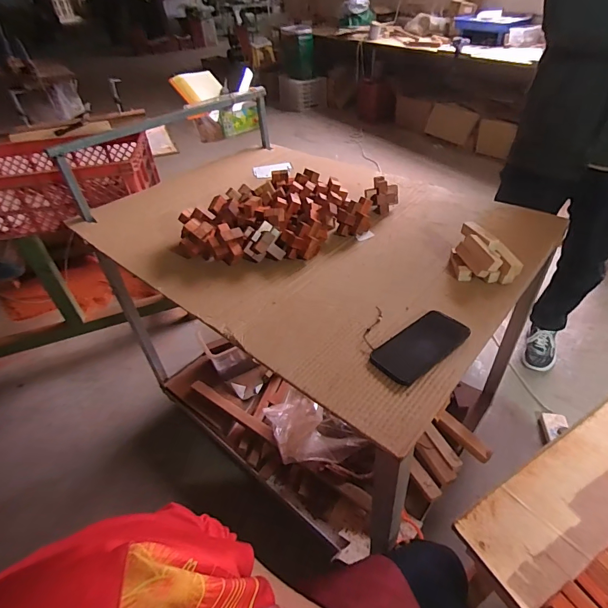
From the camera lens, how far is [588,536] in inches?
22.87

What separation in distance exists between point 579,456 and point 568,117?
0.738 m

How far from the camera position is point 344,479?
1.038 meters

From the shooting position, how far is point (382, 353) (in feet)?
1.935

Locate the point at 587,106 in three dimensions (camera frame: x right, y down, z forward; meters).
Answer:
(0.618, -0.431, 0.822)

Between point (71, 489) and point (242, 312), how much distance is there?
114.3cm

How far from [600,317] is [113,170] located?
2.040 meters

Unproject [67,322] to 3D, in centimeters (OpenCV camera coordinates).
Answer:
(-105.7, 8.1, 168.7)

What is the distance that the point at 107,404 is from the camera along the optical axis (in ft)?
5.077

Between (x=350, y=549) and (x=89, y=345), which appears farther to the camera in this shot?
(x=89, y=345)

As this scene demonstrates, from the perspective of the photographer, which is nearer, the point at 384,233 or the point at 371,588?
the point at 371,588

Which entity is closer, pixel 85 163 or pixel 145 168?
pixel 145 168

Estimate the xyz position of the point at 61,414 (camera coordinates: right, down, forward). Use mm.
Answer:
(-974, 444, 1517)

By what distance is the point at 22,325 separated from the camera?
5.664ft

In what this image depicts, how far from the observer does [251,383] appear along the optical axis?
53.70 inches

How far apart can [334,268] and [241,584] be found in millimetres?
609

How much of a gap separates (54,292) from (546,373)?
205.1 centimetres

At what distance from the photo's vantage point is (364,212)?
865 millimetres

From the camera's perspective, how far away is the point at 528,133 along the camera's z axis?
102.5cm

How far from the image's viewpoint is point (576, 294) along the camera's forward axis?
1.364 meters

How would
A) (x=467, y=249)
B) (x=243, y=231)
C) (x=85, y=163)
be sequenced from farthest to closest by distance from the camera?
(x=85, y=163), (x=243, y=231), (x=467, y=249)

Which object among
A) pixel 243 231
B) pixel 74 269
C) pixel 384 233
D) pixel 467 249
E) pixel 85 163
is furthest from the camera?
pixel 74 269

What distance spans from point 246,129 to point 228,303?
2.549ft
